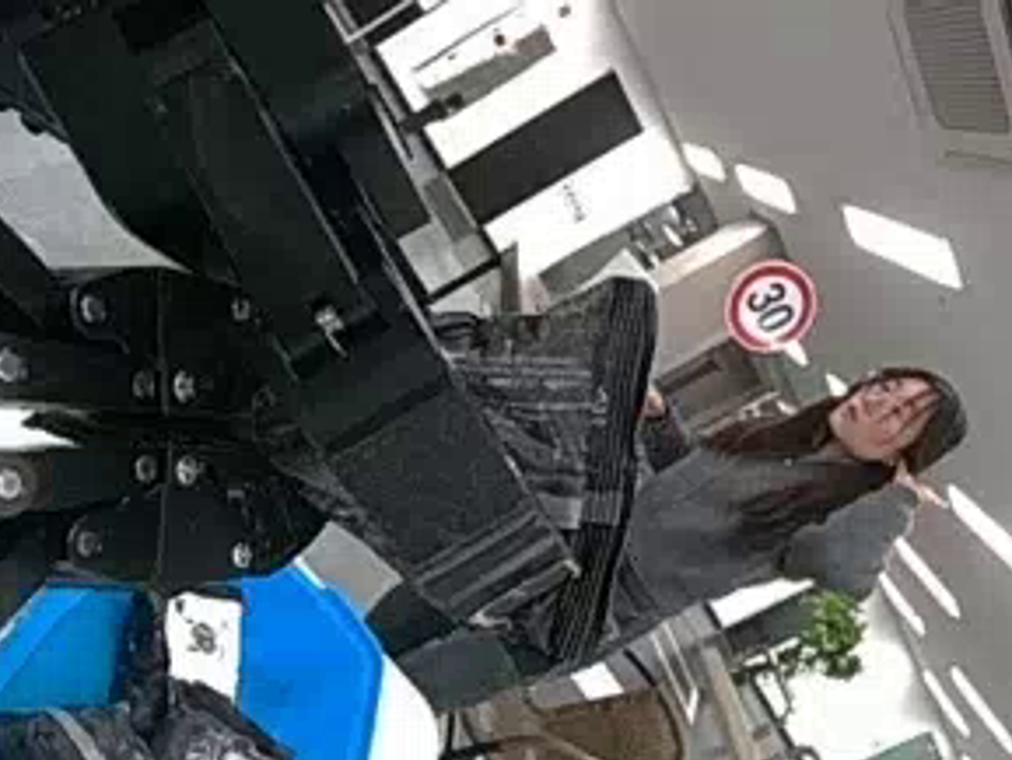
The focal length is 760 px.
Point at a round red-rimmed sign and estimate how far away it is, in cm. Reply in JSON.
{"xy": [772, 295], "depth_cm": 385.9}
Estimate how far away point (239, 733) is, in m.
0.506
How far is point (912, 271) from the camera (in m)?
4.025
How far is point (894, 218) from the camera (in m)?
3.910
